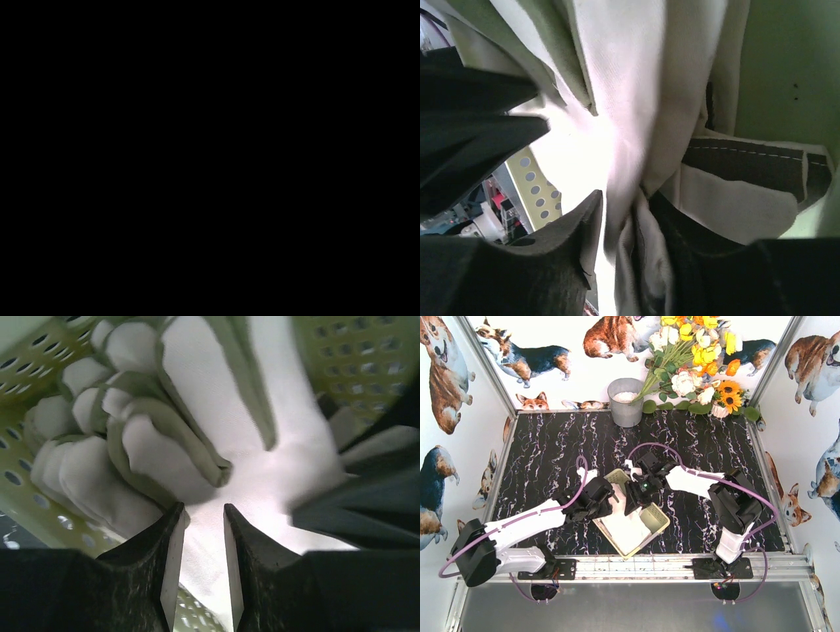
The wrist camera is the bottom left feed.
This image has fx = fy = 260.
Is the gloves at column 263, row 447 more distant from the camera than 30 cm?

No.

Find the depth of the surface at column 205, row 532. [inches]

6.6 in.

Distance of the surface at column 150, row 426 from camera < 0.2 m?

Yes.

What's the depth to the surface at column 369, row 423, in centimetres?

19.2 cm.

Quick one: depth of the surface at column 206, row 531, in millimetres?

168 mm.

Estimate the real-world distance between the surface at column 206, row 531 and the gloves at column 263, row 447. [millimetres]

65 mm.

